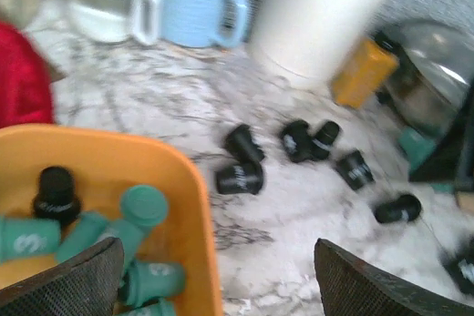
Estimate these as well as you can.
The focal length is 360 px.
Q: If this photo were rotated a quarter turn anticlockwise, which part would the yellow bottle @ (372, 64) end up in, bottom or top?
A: top
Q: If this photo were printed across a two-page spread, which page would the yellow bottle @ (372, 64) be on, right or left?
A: right
